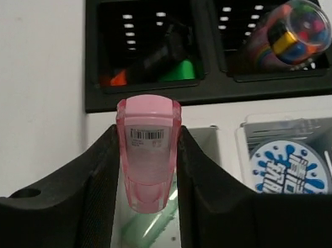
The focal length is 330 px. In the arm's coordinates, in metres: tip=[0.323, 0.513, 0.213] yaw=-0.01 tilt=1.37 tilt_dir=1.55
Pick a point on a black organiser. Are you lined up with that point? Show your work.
Black organiser: at (214, 93)
Going straight down, the gripper lands at: (148, 134)
Gap right in the picture ≈ 0.042 m
Gap up in the picture ≈ 0.053 m
Picture right, in the arm's axes = (cos(yaw), sin(yaw)) = (cos(-0.01), sin(-0.01)) = (1.000, -0.010)
Picture up, in the arm's axes = (-sin(yaw), cos(yaw)) = (0.010, 1.000)
Move = gap right × picture right + gap up × picture up = 0.042 × (1.000, -0.010) + 0.053 × (0.010, 1.000) = (0.043, 0.053) m
Target = tip + move = (0.323, 0.513) + (0.043, 0.053) = (0.366, 0.566) m
Length of the move = √(0.043² + 0.053²) = 0.068 m
Lined up (within 0.02 m)? 0.068 ≥ 0.02, so no
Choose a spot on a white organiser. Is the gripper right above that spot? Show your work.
White organiser: at (226, 134)
Going straight down, the gripper lands at: (148, 134)
Gap right in the picture ≈ 0.049 m
Gap up in the picture ≈ 0.023 m
Picture right, in the arm's axes = (cos(yaw), sin(yaw)) = (cos(-0.01), sin(-0.01)) = (1.000, -0.010)
Picture up, in the arm's axes = (-sin(yaw), cos(yaw)) = (0.010, 1.000)
Move = gap right × picture right + gap up × picture up = 0.049 × (1.000, -0.010) + 0.023 × (0.010, 1.000) = (0.049, 0.023) m
Target = tip + move = (0.323, 0.513) + (0.049, 0.023) = (0.372, 0.536) m
Length of the move = √(0.049² + 0.023²) = 0.054 m
Lined up (within 0.02 m)? 0.054 ≥ 0.02, so no
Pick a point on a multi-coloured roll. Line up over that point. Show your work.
Multi-coloured roll: at (292, 35)
Going straight down, the gripper lands at: (148, 134)
Gap right in the picture ≈ 0.093 m
Gap up in the picture ≈ 0.084 m
Picture right, in the arm's axes = (cos(yaw), sin(yaw)) = (cos(-0.01), sin(-0.01)) = (1.000, -0.010)
Picture up, in the arm's axes = (-sin(yaw), cos(yaw)) = (0.010, 1.000)
Move = gap right × picture right + gap up × picture up = 0.093 × (1.000, -0.010) + 0.084 × (0.010, 1.000) = (0.094, 0.083) m
Target = tip + move = (0.323, 0.513) + (0.094, 0.083) = (0.417, 0.596) m
Length of the move = √(0.094² + 0.083²) = 0.125 m
Lined up before moving (within 0.02 m)? 0.125 ≥ 0.02, so no
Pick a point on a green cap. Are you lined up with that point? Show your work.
Green cap: at (183, 70)
Going straight down, the gripper lands at: (148, 134)
Gap right in the picture ≈ 0.023 m
Gap up in the picture ≈ 0.080 m
Picture right, in the arm's axes = (cos(yaw), sin(yaw)) = (cos(-0.01), sin(-0.01)) = (1.000, -0.010)
Picture up, in the arm's axes = (-sin(yaw), cos(yaw)) = (0.010, 1.000)
Move = gap right × picture right + gap up × picture up = 0.023 × (1.000, -0.010) + 0.080 × (0.010, 1.000) = (0.024, 0.080) m
Target = tip + move = (0.323, 0.513) + (0.024, 0.080) = (0.347, 0.593) m
Length of the move = √(0.024² + 0.080²) = 0.084 m
Lined up (within 0.02 m)? 0.084 ≥ 0.02, so no
